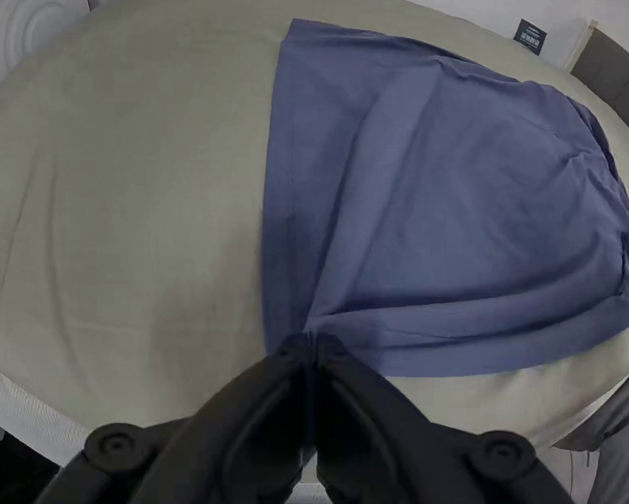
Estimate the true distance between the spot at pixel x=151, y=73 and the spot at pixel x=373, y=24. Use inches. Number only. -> 16.6
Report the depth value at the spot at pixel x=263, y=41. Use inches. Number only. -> 11.9
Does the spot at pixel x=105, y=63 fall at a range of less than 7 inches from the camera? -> No
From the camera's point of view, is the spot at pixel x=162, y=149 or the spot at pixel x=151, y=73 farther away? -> spot at pixel x=151, y=73
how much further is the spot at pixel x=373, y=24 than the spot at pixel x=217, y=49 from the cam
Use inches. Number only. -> 4.6
